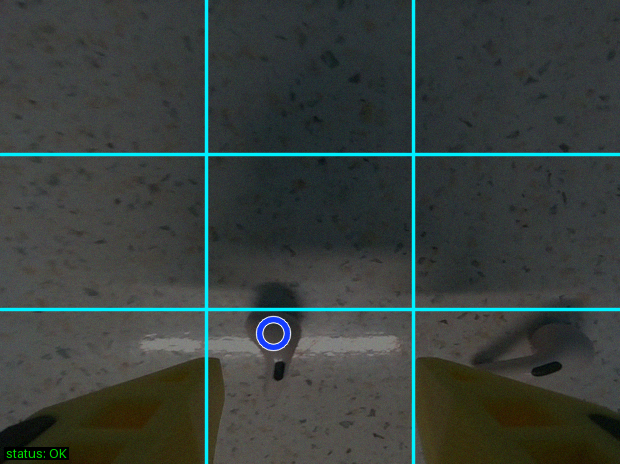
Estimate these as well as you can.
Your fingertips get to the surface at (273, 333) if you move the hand 1.2cm to the left, 0.1cm up and 1.4cm forward.
